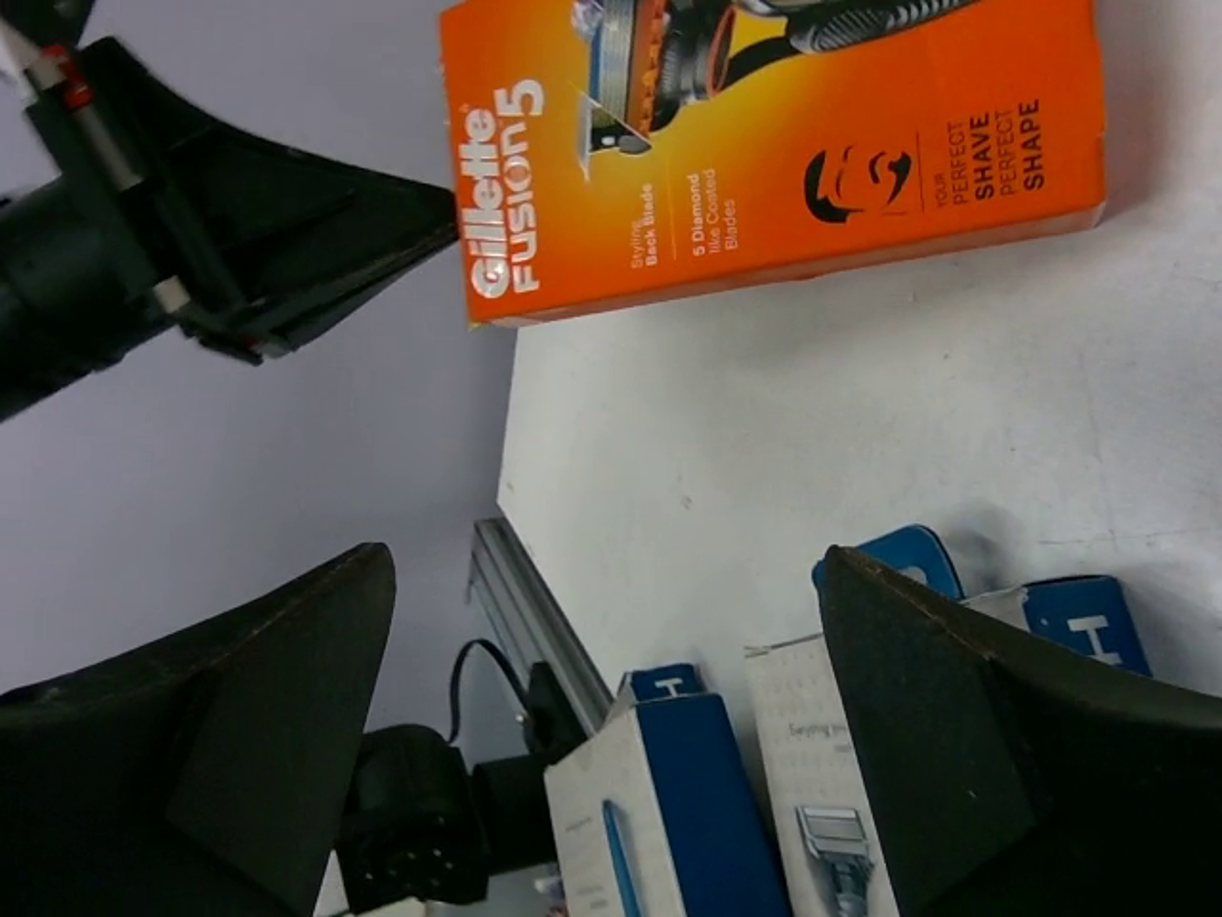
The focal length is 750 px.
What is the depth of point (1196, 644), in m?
0.158
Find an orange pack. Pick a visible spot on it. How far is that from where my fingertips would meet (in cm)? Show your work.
Where the fingertips would meet: at (592, 550), depth ~ 14.9 cm
Orange pack: at (655, 148), depth ~ 20.7 cm
Forward = object depth - fingertip depth = 20.7 - 14.9 = 5.8 cm
Right of the fingertips ~ 1.6 cm
Down from the fingertips ~ -10.4 cm
Distance = sqrt(forward**2 + right**2 + down**2) = sqrt(5.8**2 + 1.6**2 + (-10.4)**2) = 12.0 cm
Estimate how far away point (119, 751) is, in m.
0.068
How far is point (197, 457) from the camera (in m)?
0.576
